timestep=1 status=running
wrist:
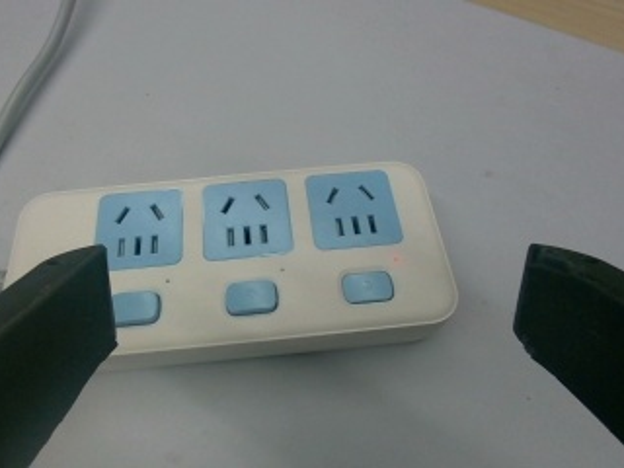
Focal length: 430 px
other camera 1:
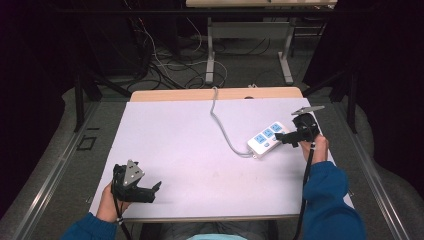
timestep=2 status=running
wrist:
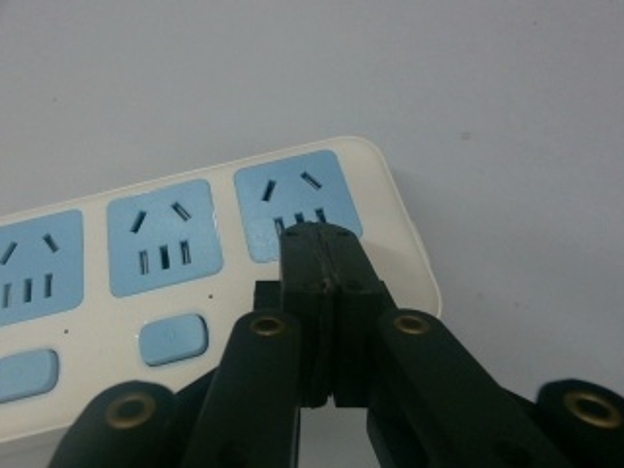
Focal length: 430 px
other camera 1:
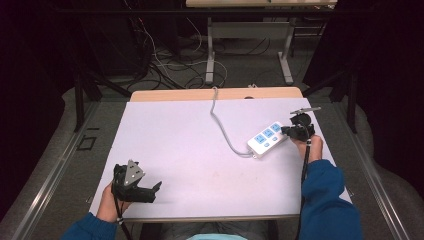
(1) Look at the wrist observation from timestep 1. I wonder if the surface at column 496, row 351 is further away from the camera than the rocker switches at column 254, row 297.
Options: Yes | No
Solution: Yes
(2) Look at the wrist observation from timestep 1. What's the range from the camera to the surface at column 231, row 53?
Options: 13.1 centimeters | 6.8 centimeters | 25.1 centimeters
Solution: 25.1 centimeters
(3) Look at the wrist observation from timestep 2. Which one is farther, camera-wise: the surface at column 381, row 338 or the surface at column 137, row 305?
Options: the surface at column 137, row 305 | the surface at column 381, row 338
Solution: the surface at column 137, row 305
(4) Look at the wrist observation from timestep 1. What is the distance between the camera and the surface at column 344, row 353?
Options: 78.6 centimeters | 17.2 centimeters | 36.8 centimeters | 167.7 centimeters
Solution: 17.2 centimeters
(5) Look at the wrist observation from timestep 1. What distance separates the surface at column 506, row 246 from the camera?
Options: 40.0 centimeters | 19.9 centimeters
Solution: 19.9 centimeters
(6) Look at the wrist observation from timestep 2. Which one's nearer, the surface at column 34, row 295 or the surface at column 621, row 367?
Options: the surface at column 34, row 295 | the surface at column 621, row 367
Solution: the surface at column 34, row 295
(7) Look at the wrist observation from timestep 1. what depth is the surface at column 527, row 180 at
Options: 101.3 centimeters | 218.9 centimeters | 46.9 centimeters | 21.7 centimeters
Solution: 21.7 centimeters
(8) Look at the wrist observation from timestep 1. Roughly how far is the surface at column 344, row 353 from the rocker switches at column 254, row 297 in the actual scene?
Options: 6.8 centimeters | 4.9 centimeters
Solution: 4.9 centimeters
